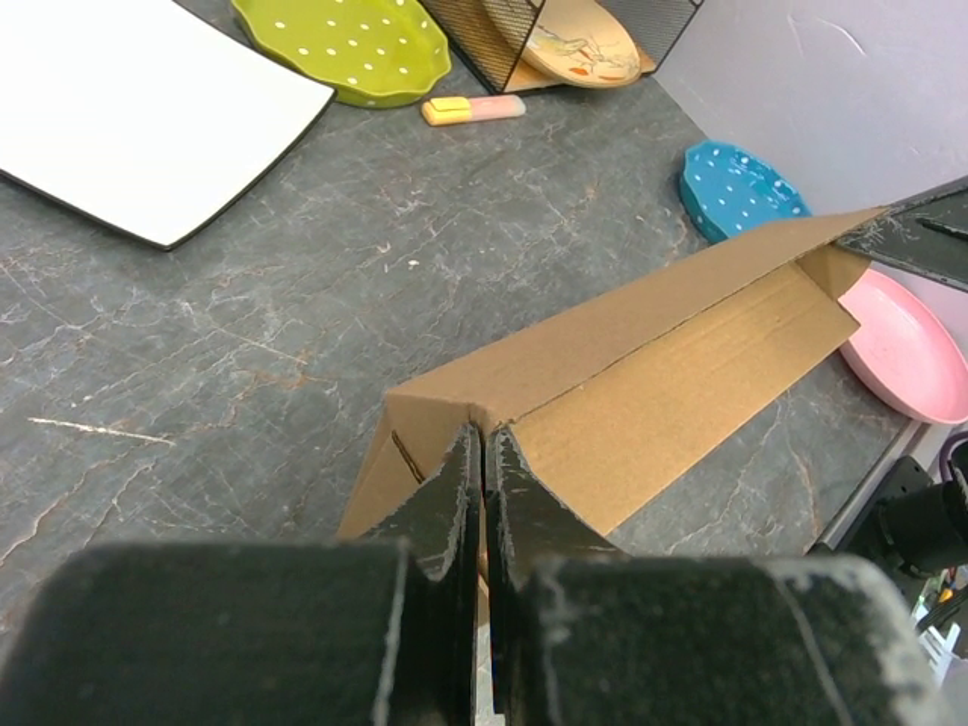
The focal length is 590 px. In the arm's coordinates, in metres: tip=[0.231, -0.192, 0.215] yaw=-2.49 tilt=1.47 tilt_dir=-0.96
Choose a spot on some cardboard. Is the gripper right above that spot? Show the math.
Cardboard: pixel (626, 386)
Going straight down, the gripper lands at: (337, 604)
Error right in the image ~ 0.070 m
Error up in the image ~ 0.050 m
Image right, in the arm's axes = (cos(yaw), sin(yaw)) = (cos(-2.49), sin(-2.49)) = (-0.795, -0.606)
Image up, in the arm's axes = (-sin(yaw), cos(yaw)) = (0.606, -0.795)
Move = error right * image right + error up * image up = 0.070 * (-0.795, -0.606) + 0.050 * (0.606, -0.795) = (-0.025, -0.082) m
Goal = tip + move = (0.231, -0.192) + (-0.025, -0.082) = (0.206, -0.274) m
Distance to move = sqrt((-0.025)**2 + (-0.082)**2) = 0.086 m
Lined up (within 0.02 m)? 0.086 >= 0.02, so no
